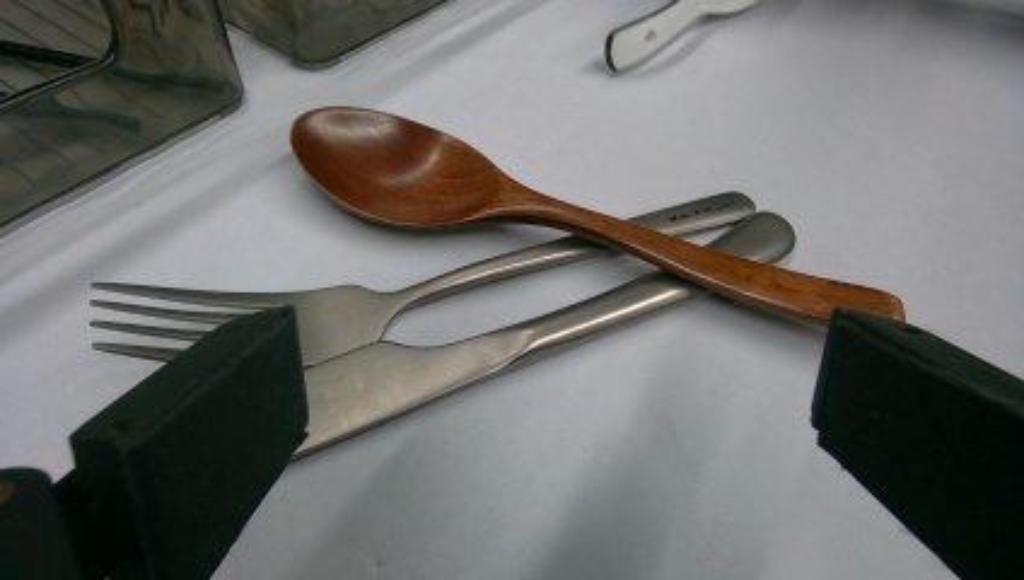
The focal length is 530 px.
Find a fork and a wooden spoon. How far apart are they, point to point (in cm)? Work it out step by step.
Fork: pixel (346, 312), depth ≈ 14.0 cm
Wooden spoon: pixel (397, 170), depth ≈ 16.0 cm
Gap across the image ≈ 4.4 cm
Depth gap = 16.0 − 14.0 = 2.0 cm
Straight-line distance = √(gap across the image² + depth gap²) = √(4.4² + 2.0²) = 4.8 cm
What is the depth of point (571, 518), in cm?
11.8
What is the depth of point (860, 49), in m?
0.275
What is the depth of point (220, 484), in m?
0.064
